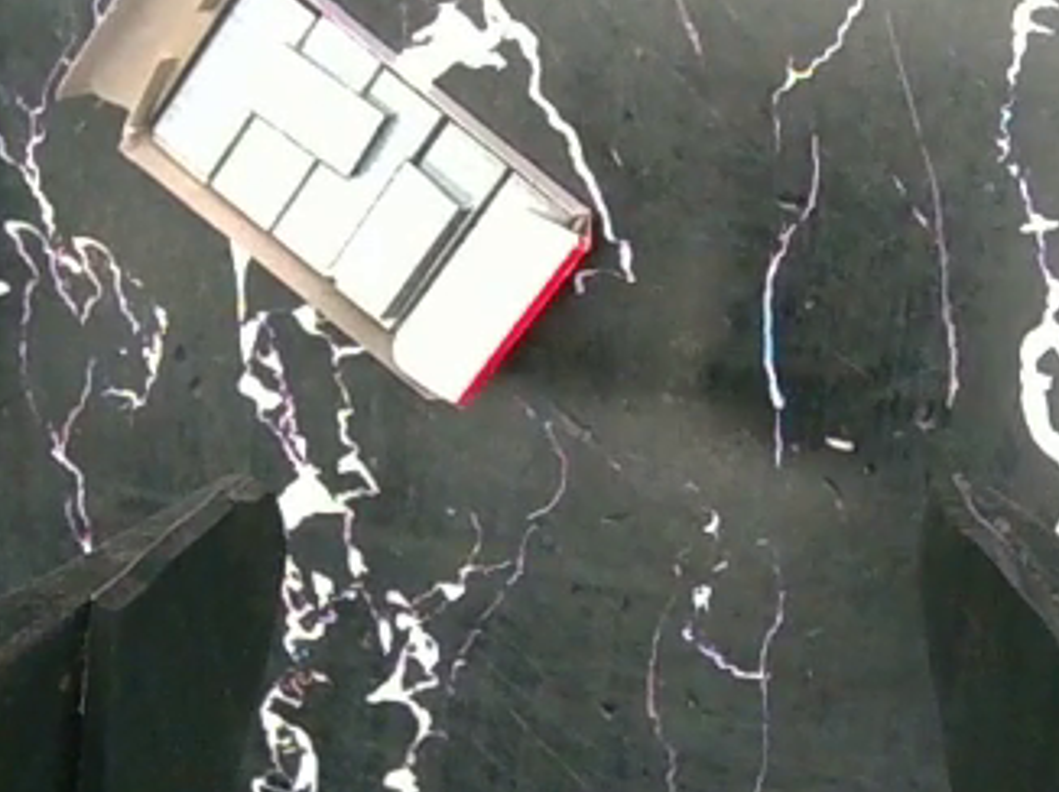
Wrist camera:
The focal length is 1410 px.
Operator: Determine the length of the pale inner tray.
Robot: It measures roughly 6.8cm.
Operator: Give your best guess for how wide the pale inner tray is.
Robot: Around 3.4cm, I'd say.
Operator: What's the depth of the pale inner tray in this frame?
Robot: Roughly 22.8cm.
